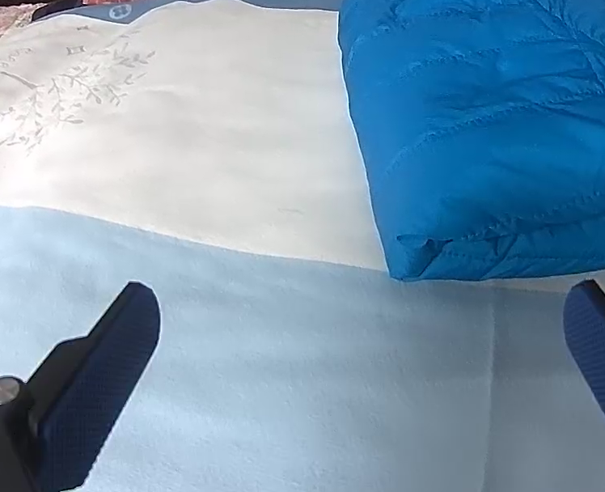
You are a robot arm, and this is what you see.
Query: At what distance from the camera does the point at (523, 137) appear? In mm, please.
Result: 214mm.
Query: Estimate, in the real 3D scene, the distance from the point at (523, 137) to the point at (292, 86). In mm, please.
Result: 231mm.
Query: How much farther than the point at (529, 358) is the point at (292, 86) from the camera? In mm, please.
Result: 172mm.
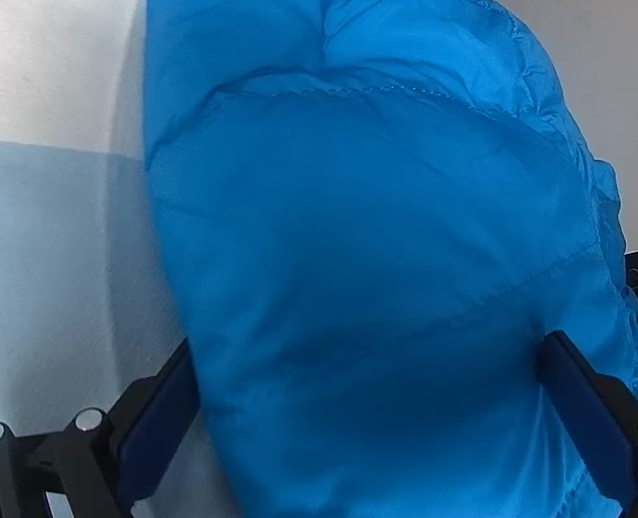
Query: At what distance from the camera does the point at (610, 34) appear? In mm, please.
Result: 731mm.
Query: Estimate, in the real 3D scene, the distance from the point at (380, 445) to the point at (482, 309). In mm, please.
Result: 45mm.
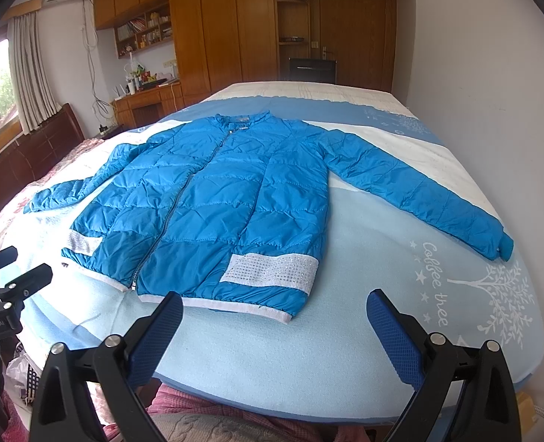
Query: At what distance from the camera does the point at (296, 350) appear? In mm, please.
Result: 190mm.
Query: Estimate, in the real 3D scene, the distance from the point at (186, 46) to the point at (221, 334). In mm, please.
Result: 2533mm.
